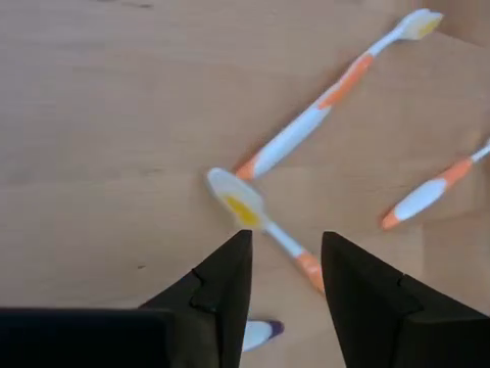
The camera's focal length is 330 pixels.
After rotating the image 180 degrees, would the orange-white toothbrush @ (235, 193) be shown lower than the orange-and-white toothbrush @ (419, 24)?

no

After the wrist spins the camera half a turn around its viewing axis, where would the orange-white toothbrush @ (235, 193) be relative to the orange-and-white toothbrush @ (419, 24): left or right?

right

Which side of the orange-white toothbrush @ (235, 193) would I tap, left or right as seen in the image, to move it closer to the orange-and-white toothbrush @ (419, 24)?

left

